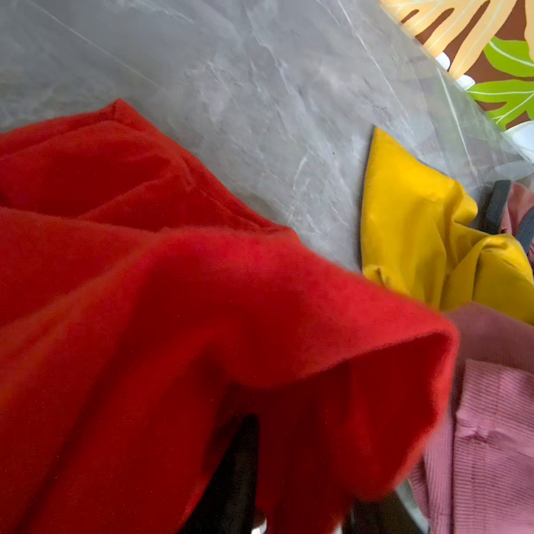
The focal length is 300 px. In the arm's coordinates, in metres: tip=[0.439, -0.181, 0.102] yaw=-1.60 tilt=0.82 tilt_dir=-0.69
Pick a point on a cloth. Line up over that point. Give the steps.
Cloth: pixel (430, 258)
Where the gripper would land: (206, 383)
Error right in the image: about 0.180 m
Error up in the image: about 0.078 m
Image right, in the arm's axes = (cos(yaw), sin(yaw)) = (cos(-1.60), sin(-1.60)) = (-0.029, -1.000)
Image up, in the arm's axes = (-sin(yaw), cos(yaw)) = (1.000, -0.029)
Move = error right * image right + error up * image up = 0.180 * (-0.029, -1.000) + 0.078 * (1.000, -0.029) = (0.073, -0.182) m
Goal = tip + move = (0.439, -0.181) + (0.073, -0.182) = (0.512, -0.363) m
Length of the move = sqrt(0.073^2 + (-0.182)^2) = 0.196 m
Lined up before the move (within 0.02 m)? 0.196 >= 0.02, so no
